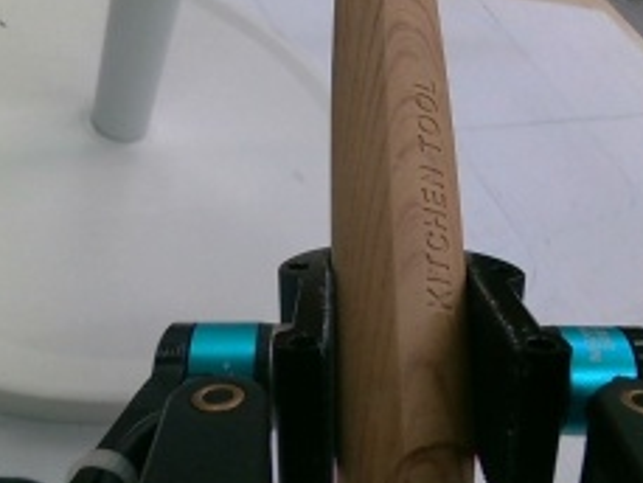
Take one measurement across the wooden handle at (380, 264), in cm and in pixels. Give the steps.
Real size ≈ 2.0 cm
Edges: (335, 266), (461, 263)
Size in pixels = √((461 - 335)² + (266 - 263)²) = 126 px
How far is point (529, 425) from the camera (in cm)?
7.4
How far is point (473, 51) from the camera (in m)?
0.394
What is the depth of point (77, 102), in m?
0.210
